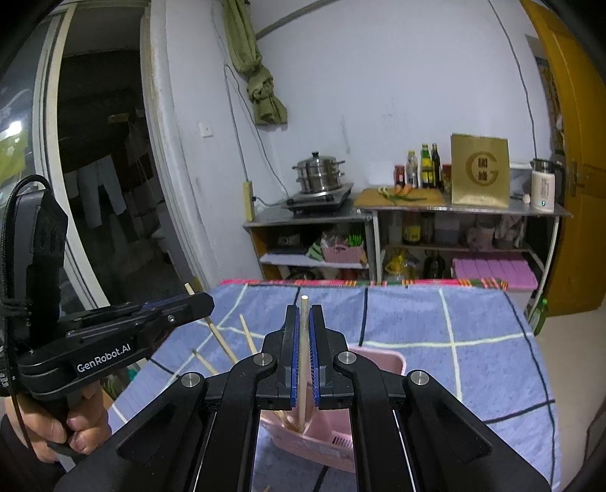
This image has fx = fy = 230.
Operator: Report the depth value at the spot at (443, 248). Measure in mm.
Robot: 1187 mm.
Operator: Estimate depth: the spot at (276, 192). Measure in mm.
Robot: 1604 mm.
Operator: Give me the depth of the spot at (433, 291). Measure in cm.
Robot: 43 cm.
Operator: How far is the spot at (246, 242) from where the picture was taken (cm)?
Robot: 138 cm.
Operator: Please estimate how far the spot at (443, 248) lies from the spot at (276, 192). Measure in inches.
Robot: 46 in.
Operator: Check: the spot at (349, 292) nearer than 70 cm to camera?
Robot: Yes.
